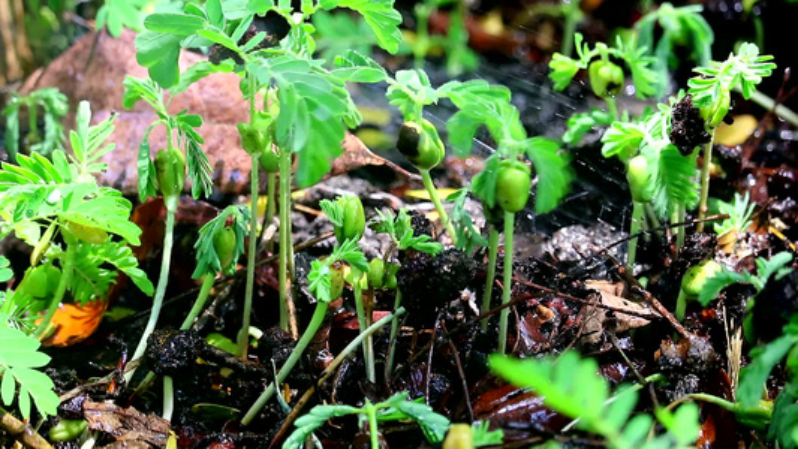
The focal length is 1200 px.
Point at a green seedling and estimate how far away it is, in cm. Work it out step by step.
Pixel: (168, 178)
Opposite edges: (129, 379), (162, 92)
Size in the image = √((162 − 129)² + (379 − 92)²) = 289 px
Actual size ≈ 8.7 cm
Distance from the camera = focal length × actual size / size in the image = 1200 × 8.7 / 289 = 36.1 cm
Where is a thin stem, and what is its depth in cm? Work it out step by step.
Pixel: (250, 261)
Opposite edges: (243, 358), (256, 153)
Size in the image = √((256 − 243)² + (358 − 153)²) = 205 px
Actual size ≈ 6.4 cm
Distance from the camera = focal length × actual size / size in the image = 1200 × 6.4 / 205 = 37.5 cm
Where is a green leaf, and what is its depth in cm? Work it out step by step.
Pixel: (309, 112)
Opposite edges: (292, 56), (325, 172)
Size in the image = √((325 − 292)² + (172 − 56)²) = 121 px
Actual size ≈ 3.0 cm
Distance from the camera = focal length × actual size / size in the image = 1200 × 3.0 / 121 = 29.8 cm
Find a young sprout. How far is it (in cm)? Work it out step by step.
Pixel: (720, 99)
Opposite edges: (696, 229), (743, 44)
Size in the image = √((743 − 696)² + (229 − 44)²) = 191 px
Actual size ≈ 5.5 cm
Distance from the camera = focal length × actual size / size in the image = 1200 × 5.5 / 191 = 34.6 cm
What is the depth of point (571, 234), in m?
0.427
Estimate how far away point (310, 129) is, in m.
0.297
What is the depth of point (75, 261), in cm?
36.4
